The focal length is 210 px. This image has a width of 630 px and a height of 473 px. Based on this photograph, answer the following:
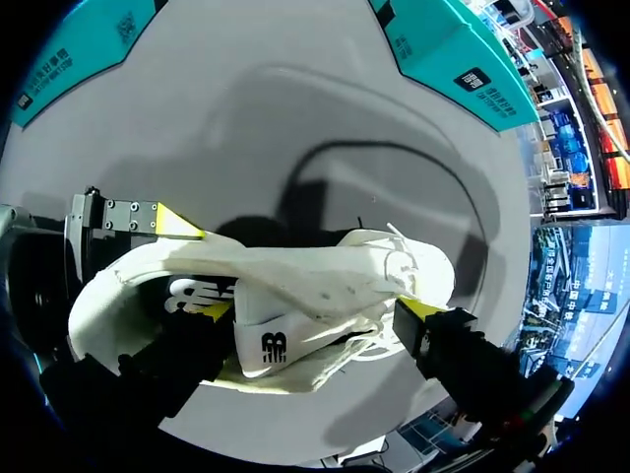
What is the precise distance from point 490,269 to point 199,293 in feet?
1.499

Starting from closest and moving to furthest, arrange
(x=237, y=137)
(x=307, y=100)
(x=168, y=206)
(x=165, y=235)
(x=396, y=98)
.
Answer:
(x=165, y=235) < (x=168, y=206) < (x=237, y=137) < (x=307, y=100) < (x=396, y=98)

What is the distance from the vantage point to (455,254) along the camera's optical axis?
0.255m

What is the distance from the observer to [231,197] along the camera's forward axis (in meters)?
0.165

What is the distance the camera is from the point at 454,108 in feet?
0.901

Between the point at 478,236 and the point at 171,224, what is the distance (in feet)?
1.332

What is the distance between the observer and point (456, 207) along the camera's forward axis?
258mm

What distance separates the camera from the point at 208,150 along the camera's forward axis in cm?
15.7

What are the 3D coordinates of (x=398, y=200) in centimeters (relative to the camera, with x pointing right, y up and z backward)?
(8.7, 2.9, -22.0)

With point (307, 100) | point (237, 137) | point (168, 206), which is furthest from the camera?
point (307, 100)

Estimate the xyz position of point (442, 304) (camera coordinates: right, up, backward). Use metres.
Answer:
(0.121, -0.076, -0.170)

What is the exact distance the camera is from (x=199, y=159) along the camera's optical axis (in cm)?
15.5

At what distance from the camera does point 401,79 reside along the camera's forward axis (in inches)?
9.18

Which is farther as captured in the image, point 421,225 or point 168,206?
point 421,225

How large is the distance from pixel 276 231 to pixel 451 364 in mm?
158

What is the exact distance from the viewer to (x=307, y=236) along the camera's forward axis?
0.186 metres

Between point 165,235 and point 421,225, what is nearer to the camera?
point 165,235

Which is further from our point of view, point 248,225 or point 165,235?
point 248,225

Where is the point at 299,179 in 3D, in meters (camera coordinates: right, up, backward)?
(-0.018, 0.042, -0.185)

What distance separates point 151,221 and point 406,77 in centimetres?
35.4

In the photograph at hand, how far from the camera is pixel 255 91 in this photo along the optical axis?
6.71 inches

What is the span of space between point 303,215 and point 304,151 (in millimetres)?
60

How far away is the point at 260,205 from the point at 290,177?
37 millimetres
